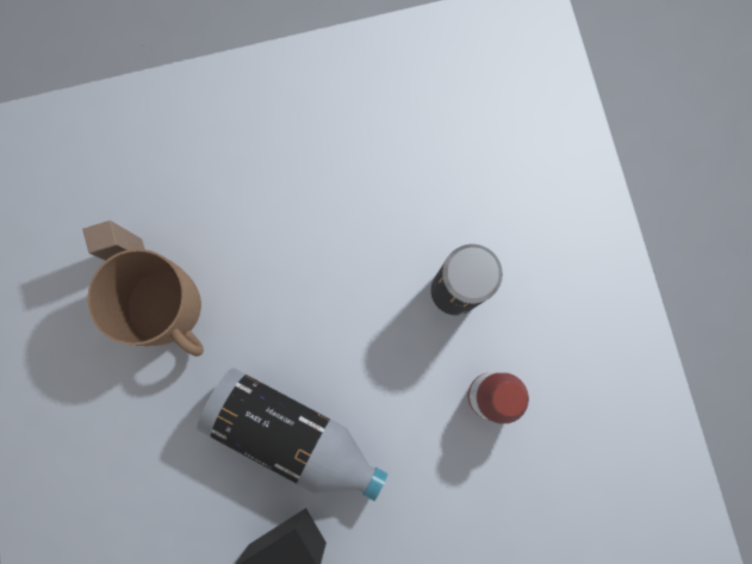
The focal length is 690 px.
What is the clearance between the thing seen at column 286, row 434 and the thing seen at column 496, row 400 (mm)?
Roughly 107mm
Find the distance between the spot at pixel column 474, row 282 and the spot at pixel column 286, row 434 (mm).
Roughly 228mm
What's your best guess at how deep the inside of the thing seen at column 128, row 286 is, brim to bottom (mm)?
Roughly 89mm
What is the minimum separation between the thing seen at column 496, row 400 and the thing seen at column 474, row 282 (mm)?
Roughly 65mm
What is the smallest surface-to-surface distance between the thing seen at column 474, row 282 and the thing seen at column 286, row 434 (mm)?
Roughly 155mm
